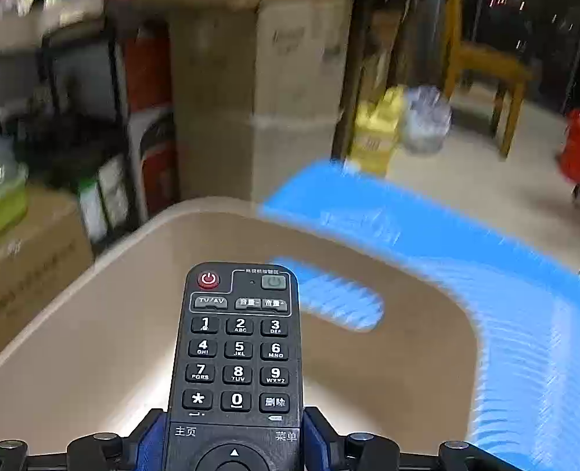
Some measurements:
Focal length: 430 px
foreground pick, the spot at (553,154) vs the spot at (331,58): the spot at (331,58)
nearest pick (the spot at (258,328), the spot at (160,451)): the spot at (160,451)
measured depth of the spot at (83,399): 23.1 centimeters
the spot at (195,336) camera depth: 13.8 centimeters
